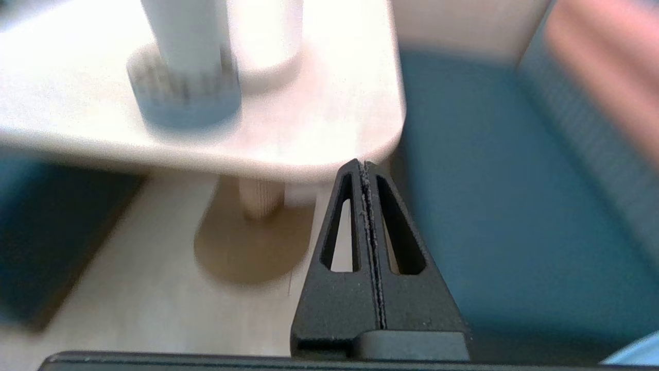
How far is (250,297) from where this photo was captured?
1004 mm

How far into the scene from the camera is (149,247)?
3.546 feet

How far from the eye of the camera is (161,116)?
0.362 metres

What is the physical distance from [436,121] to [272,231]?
65.9 cm

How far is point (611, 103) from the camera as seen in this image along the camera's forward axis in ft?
2.925

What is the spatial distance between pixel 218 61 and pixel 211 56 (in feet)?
0.053

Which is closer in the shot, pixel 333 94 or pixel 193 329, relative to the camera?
pixel 333 94

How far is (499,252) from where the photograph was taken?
0.674m

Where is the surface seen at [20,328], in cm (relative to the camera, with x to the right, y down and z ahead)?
(-76.2, 35.2, 81.0)

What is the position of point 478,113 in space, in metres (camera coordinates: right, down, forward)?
(0.466, -0.229, 1.050)

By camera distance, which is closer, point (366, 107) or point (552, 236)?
point (366, 107)

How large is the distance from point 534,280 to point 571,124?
0.674 meters

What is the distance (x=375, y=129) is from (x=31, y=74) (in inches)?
18.16

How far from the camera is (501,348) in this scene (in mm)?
648

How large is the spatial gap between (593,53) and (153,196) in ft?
4.950

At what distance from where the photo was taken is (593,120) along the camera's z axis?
3.188 ft

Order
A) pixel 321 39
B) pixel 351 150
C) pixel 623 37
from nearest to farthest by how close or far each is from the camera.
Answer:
pixel 351 150, pixel 321 39, pixel 623 37

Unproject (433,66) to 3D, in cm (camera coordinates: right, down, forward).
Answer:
(38.6, -44.9, 125.2)

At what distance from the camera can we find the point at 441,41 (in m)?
1.388

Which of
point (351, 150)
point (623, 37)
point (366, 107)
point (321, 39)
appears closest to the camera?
point (351, 150)

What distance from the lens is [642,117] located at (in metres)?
0.806

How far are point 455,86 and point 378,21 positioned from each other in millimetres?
572

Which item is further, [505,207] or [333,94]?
[505,207]
